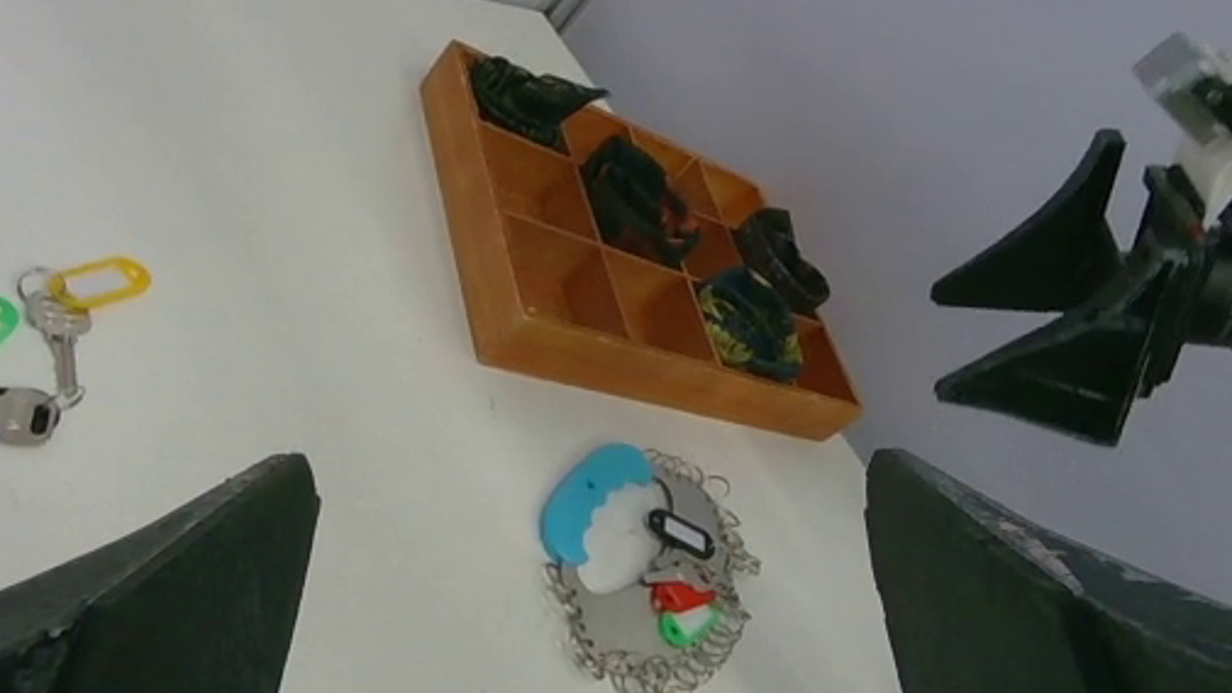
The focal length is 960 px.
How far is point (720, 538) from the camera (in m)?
0.620
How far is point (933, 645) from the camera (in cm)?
11.7
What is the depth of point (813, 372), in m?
0.797
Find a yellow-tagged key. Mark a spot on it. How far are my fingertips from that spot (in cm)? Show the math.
Where the fingertips would meet: pixel (585, 467), depth: about 14.9 cm
Yellow-tagged key: pixel (115, 279), depth: about 44.2 cm
Ahead = object depth - fingertip depth = 44.2 - 14.9 = 29.3 cm
Right of the fingertips: about -22.4 cm
Down from the fingertips: about -5.0 cm
Distance = sqrt(ahead^2 + right^2 + down^2) = sqrt(29.3^2 + (-22.4)^2 + (-5.0)^2) = 37.2 cm
